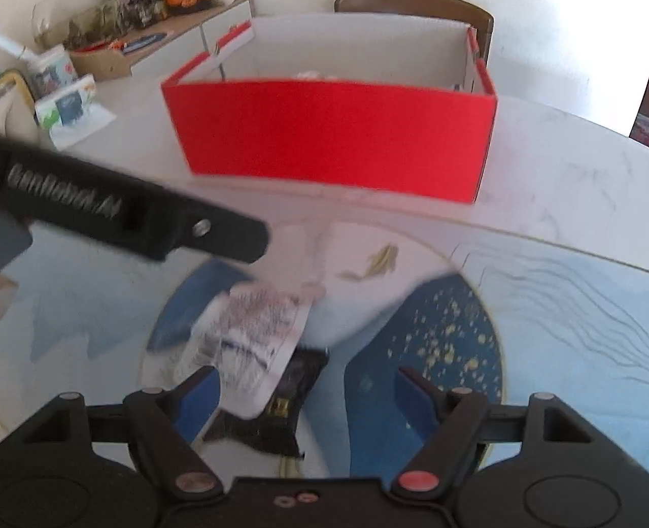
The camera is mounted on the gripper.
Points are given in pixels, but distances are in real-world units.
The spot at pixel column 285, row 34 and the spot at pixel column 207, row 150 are 21 cm apart.
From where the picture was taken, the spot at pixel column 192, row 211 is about 12 cm away.
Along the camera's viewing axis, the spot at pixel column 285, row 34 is 42 cm out.
